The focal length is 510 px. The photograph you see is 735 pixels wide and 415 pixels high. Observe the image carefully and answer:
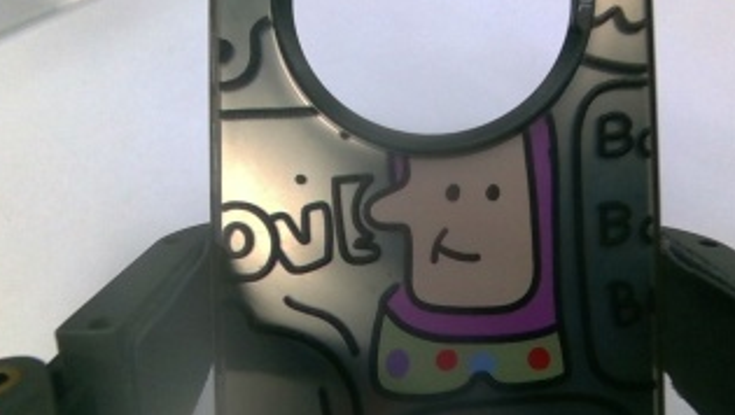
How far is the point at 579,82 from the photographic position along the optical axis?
75 millimetres

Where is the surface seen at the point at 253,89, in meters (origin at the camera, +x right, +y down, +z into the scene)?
(-0.017, -0.018, 0.078)

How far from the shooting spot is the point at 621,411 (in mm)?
73

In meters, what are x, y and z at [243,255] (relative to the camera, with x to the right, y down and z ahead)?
(-0.019, 0.007, 0.078)

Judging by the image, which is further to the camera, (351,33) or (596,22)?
(351,33)

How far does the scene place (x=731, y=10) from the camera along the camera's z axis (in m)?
0.25

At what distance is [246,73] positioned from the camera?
0.08 m

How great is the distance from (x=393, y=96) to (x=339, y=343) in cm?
17.7

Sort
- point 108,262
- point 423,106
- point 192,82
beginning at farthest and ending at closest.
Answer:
point 192,82
point 423,106
point 108,262

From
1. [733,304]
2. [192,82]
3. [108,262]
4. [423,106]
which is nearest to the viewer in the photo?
[733,304]

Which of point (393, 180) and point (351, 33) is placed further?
point (351, 33)

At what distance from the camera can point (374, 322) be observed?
0.08 m

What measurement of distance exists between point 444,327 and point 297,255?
0.03 metres

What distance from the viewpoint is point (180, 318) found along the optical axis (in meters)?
0.07

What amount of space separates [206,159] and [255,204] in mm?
157

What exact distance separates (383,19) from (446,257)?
0.752 ft

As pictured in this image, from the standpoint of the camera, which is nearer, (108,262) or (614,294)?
(614,294)

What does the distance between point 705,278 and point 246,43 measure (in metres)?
0.08

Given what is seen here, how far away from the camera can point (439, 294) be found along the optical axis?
0.247 feet

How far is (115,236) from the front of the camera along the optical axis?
0.20 meters

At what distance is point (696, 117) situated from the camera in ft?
0.69

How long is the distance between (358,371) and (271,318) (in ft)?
0.05

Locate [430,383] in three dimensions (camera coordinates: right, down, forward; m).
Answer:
(0.010, 0.027, 0.075)
